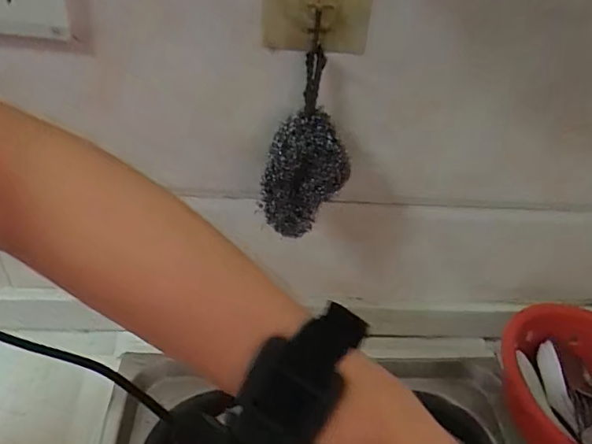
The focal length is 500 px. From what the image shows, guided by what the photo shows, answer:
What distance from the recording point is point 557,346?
20.56 inches

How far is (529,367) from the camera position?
1.657 ft

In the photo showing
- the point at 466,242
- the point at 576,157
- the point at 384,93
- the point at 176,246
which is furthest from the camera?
the point at 466,242

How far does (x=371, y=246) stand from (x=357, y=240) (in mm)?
16

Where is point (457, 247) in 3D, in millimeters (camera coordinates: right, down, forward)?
(162, 26, 503)

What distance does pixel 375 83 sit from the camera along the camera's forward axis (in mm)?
373

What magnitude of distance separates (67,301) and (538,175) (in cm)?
47.0

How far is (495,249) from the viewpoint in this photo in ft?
1.657

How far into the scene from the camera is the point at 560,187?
0.467 metres

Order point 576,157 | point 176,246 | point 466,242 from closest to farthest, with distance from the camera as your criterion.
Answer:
point 176,246, point 576,157, point 466,242

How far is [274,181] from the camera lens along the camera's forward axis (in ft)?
1.246

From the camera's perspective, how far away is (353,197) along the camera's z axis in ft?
1.519

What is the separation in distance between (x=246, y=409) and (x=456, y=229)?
0.334 metres

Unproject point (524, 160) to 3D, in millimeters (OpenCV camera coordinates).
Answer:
(198, -53, 435)

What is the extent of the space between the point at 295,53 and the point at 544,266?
34.7 cm

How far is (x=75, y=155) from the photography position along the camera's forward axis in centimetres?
22.7

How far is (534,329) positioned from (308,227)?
0.908 ft

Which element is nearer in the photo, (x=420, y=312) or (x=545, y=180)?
(x=545, y=180)

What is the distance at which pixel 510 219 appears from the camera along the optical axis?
1.593ft

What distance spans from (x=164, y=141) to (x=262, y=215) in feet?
0.356

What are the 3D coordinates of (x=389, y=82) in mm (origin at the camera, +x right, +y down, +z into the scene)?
(67, -101, 364)
